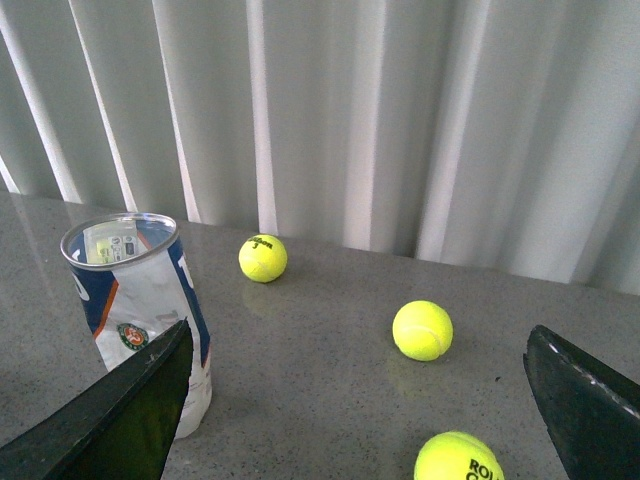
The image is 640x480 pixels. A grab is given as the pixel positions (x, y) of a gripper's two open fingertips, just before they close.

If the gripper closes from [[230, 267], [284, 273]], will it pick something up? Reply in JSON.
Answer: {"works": false, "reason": "slips"}

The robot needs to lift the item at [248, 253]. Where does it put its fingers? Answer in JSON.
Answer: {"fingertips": [[237, 256], [289, 261]]}

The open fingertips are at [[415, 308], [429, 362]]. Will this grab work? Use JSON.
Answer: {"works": true}

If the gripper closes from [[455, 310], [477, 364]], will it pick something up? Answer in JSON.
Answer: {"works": false, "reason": "misses"}

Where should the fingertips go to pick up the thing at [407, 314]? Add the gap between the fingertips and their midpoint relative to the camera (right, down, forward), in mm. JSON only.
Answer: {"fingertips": [[384, 329], [460, 337]], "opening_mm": 87, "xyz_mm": [116, 102, 455]}

